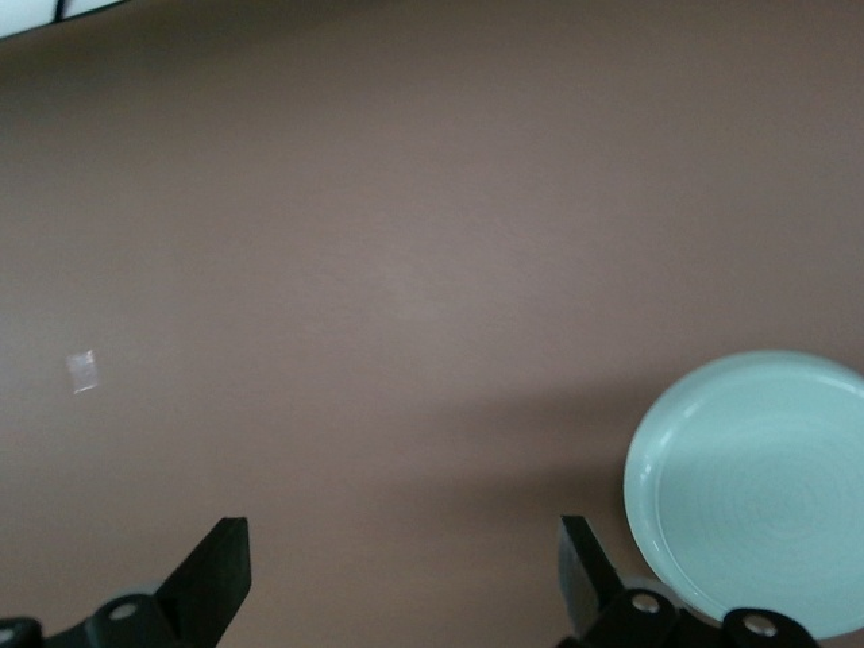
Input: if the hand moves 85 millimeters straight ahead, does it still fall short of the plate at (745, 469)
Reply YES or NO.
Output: YES
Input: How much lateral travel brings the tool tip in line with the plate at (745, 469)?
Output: right by 197 millimeters
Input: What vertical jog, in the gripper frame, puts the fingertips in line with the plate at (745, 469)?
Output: down by 35 millimeters
